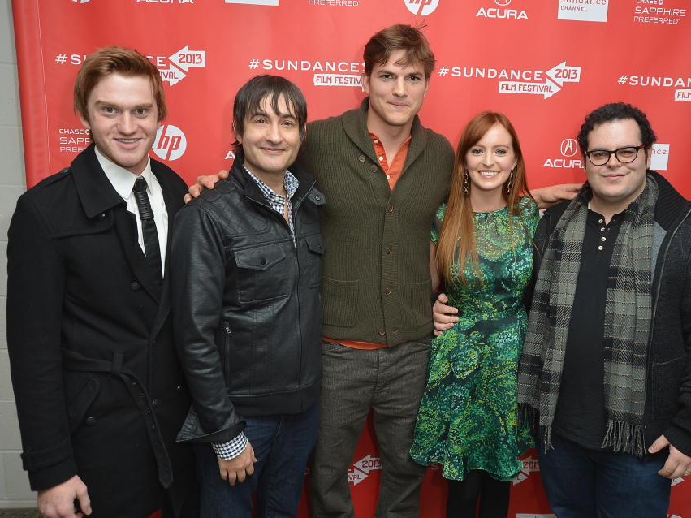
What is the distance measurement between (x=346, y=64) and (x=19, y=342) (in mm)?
1589

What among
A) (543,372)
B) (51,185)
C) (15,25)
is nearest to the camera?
(51,185)

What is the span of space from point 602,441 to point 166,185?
1.62 m

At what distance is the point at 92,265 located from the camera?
1305 mm

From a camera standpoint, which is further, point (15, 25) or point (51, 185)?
point (15, 25)

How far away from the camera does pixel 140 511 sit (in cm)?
147

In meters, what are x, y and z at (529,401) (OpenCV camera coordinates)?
(0.66, 0.51, 1.72)

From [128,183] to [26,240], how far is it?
0.30 metres

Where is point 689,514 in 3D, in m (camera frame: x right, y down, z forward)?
(1.70, 1.26, 2.36)

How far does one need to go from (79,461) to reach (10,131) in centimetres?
156

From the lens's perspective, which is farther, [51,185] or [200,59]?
[200,59]

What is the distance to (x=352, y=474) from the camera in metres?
2.40

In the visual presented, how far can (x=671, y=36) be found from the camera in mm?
2111

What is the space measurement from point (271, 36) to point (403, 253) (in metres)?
1.10

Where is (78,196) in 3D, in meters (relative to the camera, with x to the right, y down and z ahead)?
(-0.71, -0.17, 1.32)

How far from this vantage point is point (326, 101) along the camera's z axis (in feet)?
7.07

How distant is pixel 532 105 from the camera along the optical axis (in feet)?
7.14

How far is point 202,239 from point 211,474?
0.75 metres

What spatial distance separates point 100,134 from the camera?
1.36 metres

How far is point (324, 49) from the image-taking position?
6.88 ft

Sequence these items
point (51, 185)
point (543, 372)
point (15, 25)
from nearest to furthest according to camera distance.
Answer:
1. point (51, 185)
2. point (543, 372)
3. point (15, 25)

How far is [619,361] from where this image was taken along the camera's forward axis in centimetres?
151

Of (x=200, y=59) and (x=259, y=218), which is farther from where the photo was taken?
(x=200, y=59)
